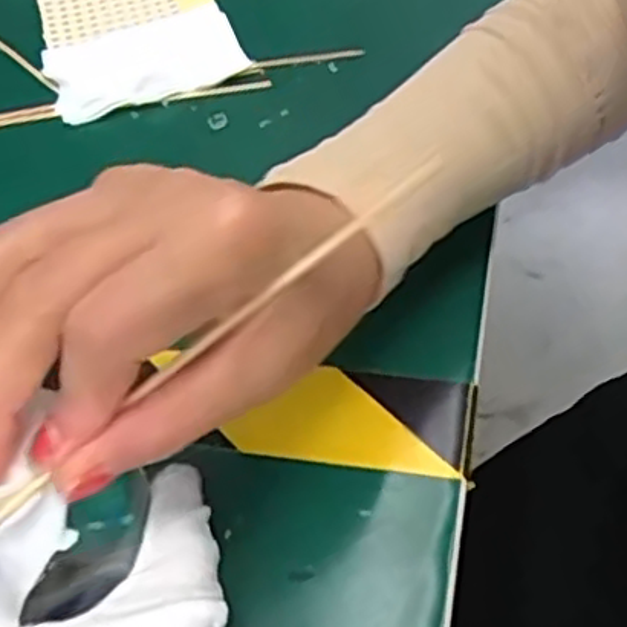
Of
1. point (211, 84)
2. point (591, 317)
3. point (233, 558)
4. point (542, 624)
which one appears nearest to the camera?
point (233, 558)

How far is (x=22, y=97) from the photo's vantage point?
17.63 inches

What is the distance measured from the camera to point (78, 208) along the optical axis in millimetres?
228

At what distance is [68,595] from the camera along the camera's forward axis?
23.0 cm

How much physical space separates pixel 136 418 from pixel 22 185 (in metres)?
0.234

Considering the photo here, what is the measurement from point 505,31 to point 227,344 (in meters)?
0.193

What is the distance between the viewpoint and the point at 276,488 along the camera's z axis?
301 mm

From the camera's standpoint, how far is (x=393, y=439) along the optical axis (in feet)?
0.998

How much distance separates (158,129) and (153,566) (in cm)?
25.1

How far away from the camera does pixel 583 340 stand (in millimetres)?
1508

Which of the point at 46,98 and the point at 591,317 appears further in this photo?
the point at 591,317

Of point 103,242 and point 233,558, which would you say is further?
point 233,558

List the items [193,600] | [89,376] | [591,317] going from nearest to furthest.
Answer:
[89,376] < [193,600] < [591,317]

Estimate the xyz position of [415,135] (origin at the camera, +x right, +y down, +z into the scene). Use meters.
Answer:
(0.035, -0.061, 0.297)

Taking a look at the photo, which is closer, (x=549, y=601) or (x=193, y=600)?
(x=193, y=600)

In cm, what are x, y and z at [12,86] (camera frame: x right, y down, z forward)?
(-14.8, -11.4, 45.7)

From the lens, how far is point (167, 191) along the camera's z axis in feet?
0.731

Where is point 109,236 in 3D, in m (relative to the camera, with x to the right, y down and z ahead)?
(-0.048, -0.019, 0.218)

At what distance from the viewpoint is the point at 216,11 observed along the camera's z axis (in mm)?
469

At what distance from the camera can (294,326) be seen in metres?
0.236

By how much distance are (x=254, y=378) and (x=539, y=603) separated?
0.330 m

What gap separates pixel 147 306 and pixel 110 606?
7.8 centimetres

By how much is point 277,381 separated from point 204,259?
0.047m
